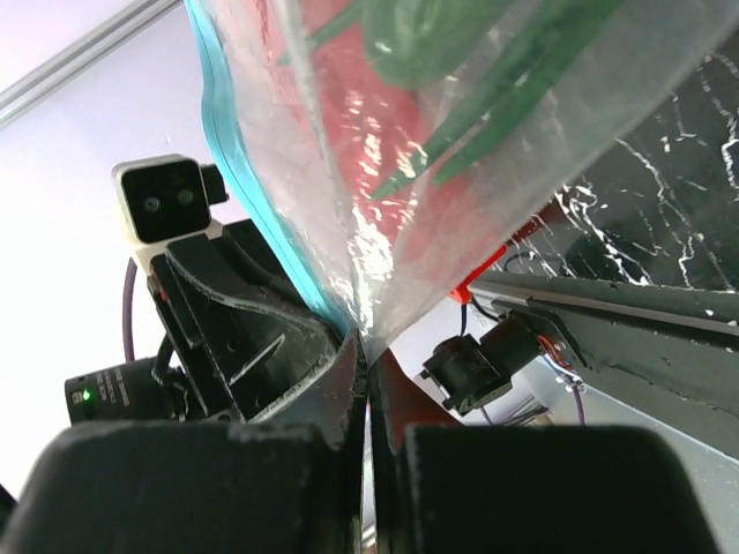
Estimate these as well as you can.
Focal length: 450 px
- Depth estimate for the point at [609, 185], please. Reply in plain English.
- It's about 26.9 centimeters away.
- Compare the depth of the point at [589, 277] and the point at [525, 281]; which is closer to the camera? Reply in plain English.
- The point at [589, 277] is in front.
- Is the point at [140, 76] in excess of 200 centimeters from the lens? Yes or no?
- No.
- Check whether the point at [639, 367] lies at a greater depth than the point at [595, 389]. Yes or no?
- No.
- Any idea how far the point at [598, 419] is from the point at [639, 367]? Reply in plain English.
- ~24.1 centimeters
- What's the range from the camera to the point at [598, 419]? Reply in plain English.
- That's 59.5 centimeters.
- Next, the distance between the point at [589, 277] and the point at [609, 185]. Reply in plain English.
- Approximately 11.9 centimeters.
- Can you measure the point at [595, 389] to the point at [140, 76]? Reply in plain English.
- My estimate is 88.3 centimeters.
